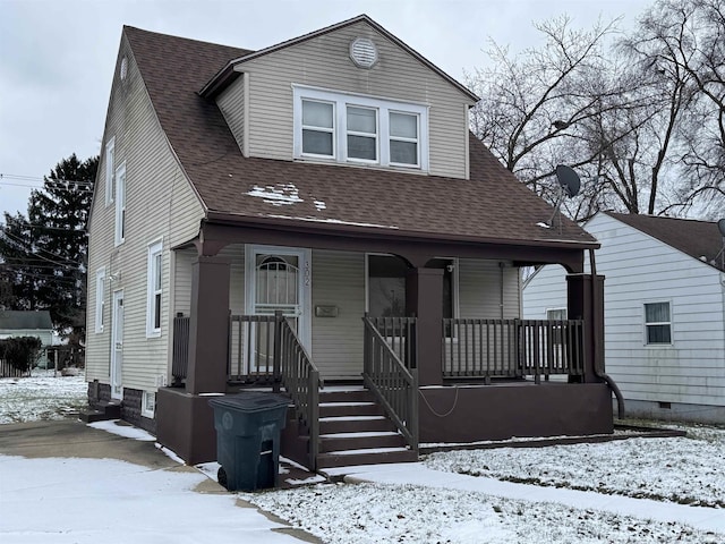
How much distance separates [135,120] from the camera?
49.5 feet

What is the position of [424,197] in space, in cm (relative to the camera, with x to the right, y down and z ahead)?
(101, -122, 1301)

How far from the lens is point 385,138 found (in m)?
13.7

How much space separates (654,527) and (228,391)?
238 inches

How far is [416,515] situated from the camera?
6840 millimetres

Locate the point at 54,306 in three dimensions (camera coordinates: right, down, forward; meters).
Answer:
(-21.86, 2.46, 56.38)

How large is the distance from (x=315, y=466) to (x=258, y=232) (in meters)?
3.26

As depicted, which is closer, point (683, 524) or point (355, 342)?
point (683, 524)

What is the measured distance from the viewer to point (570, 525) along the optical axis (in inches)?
252

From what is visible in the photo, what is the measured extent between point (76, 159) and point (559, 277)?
44.7 m

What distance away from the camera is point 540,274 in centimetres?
1967

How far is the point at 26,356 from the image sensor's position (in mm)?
34375

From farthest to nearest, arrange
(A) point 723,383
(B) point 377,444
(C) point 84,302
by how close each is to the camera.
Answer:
(C) point 84,302, (A) point 723,383, (B) point 377,444

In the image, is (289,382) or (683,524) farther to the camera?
(289,382)

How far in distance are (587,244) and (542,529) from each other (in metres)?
7.39

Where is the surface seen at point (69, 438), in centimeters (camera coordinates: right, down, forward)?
(-460, 261, 1246)

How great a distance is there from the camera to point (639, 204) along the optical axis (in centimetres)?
3322

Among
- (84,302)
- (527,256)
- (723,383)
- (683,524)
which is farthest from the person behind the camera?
(84,302)

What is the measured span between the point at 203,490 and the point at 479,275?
7.39m

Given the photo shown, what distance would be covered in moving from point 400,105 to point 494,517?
8.82 meters

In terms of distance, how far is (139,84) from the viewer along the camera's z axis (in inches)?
575

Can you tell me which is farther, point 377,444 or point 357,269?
point 357,269

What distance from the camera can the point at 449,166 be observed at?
46.8 feet
